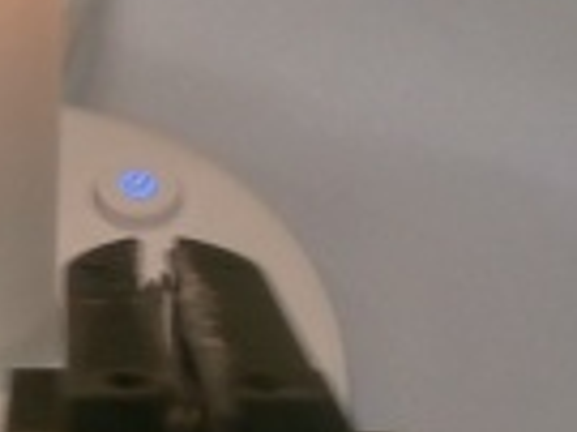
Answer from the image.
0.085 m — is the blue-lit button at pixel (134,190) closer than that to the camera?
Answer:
no
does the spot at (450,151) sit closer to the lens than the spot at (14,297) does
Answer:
no
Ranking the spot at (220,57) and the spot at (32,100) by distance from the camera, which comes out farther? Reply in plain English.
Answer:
That's the spot at (220,57).
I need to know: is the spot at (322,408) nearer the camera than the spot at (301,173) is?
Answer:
yes
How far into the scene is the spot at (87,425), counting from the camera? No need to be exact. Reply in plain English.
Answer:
0.08 m.
